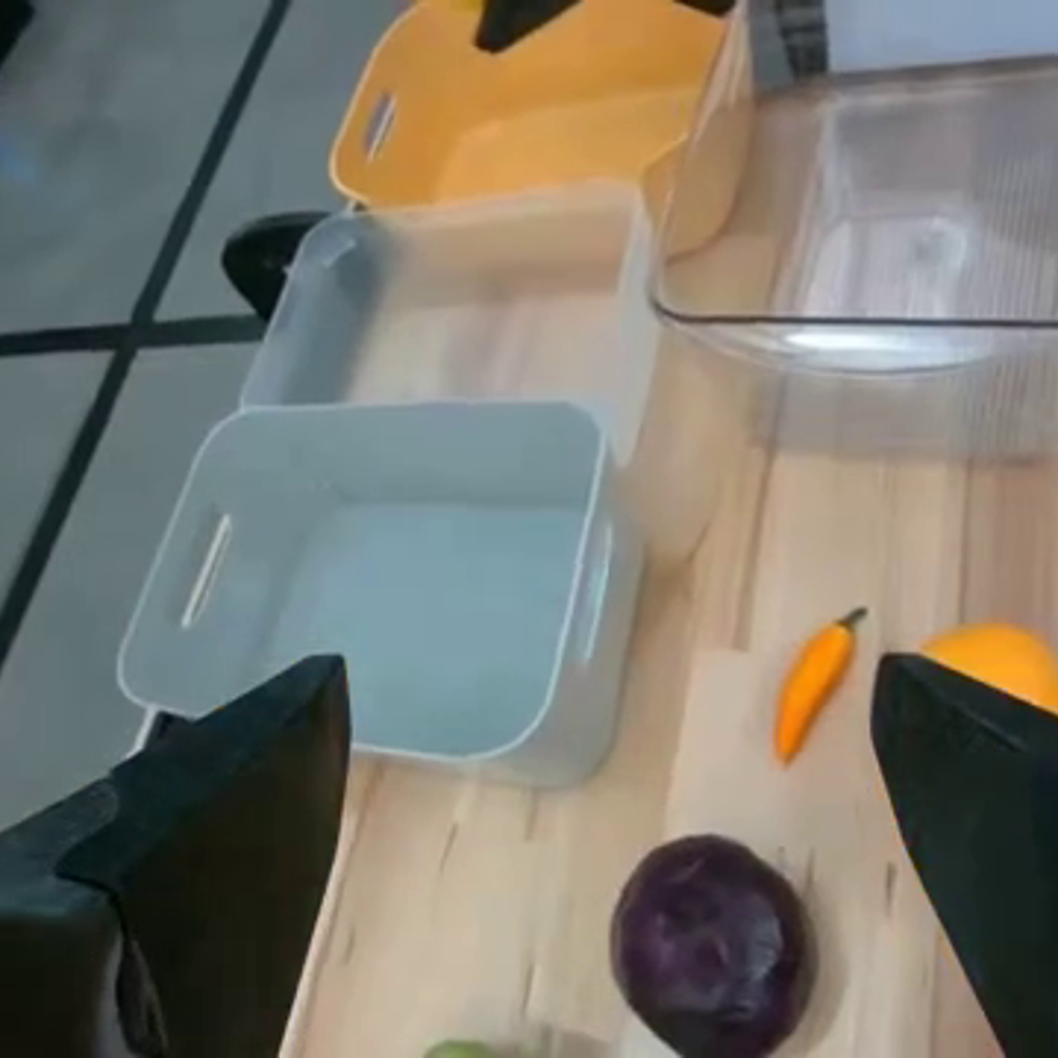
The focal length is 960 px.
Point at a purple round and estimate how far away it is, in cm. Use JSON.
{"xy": [715, 938], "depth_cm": 28.9}
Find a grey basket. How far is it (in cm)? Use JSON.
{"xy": [398, 574], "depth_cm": 45.8}
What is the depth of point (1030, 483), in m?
0.361
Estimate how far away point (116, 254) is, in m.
2.266
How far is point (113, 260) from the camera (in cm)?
226.5
